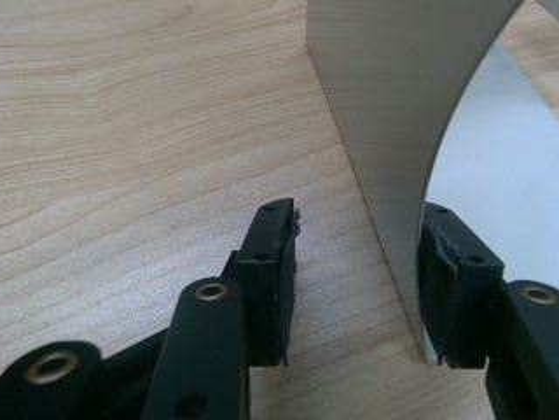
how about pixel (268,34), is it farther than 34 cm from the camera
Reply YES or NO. NO.
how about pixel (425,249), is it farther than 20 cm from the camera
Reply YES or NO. NO.
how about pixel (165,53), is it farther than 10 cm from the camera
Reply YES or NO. YES.
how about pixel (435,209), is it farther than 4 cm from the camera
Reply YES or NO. YES.
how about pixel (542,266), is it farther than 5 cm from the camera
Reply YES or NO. YES.
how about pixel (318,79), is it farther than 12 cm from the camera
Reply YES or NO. YES.
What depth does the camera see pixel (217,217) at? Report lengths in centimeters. Relative to the camera, pixel (217,217) sits at a depth of 12.2 cm.
